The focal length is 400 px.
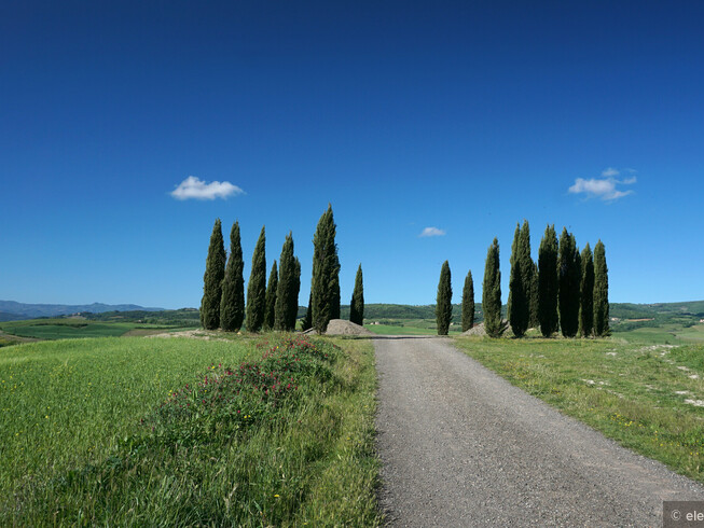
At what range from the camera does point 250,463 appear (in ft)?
17.1

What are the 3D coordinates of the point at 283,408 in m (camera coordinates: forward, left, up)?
(8.11, 1.36, -2.93)

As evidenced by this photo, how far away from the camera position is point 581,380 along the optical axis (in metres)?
12.2

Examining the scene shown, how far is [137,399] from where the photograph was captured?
29.0ft

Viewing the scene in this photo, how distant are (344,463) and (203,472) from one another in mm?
1825

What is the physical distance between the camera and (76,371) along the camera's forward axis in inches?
509

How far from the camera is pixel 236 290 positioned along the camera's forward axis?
1456 inches

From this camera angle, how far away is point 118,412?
25.4ft

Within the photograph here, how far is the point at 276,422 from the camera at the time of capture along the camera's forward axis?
7225mm

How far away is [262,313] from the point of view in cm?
4059

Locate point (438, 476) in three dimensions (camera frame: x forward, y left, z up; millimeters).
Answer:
(5316, -1190, -2909)

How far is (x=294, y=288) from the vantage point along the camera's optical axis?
4017 cm

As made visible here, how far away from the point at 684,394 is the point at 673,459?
659cm

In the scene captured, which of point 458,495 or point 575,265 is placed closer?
point 458,495

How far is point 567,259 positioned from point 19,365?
3875 centimetres

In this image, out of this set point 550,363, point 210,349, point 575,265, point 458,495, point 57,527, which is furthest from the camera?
point 575,265

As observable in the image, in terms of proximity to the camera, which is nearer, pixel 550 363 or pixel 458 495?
pixel 458 495

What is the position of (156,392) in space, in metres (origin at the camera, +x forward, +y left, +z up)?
(9.45, 4.42, -2.96)

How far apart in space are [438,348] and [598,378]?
10.4 meters

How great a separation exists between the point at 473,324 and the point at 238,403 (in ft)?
142

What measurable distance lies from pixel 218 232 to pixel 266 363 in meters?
28.0

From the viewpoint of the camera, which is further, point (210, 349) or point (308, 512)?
point (210, 349)

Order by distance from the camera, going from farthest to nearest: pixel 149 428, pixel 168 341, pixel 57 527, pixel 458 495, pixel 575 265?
pixel 575 265
pixel 168 341
pixel 149 428
pixel 458 495
pixel 57 527
